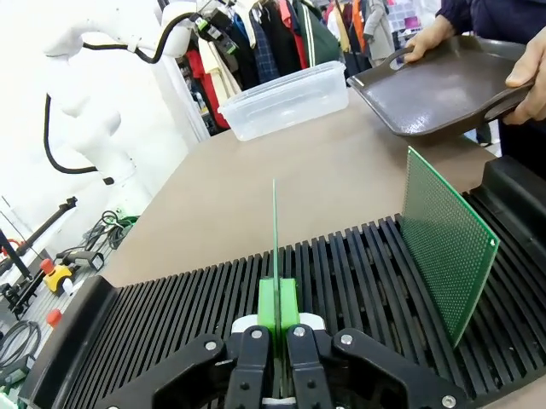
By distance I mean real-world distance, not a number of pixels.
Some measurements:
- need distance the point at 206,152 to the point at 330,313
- Close to 697 millimeters.
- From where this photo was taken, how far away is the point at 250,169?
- The depth is 569 millimeters.
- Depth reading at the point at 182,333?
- The point at 182,333 sits about 233 millimeters away.
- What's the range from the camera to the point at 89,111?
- 792 millimeters.
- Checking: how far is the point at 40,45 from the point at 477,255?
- Roughly 1060 millimeters.
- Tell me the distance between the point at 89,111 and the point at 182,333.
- Looks like 850 millimeters.
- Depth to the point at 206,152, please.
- Roughly 820 millimeters from the viewpoint.
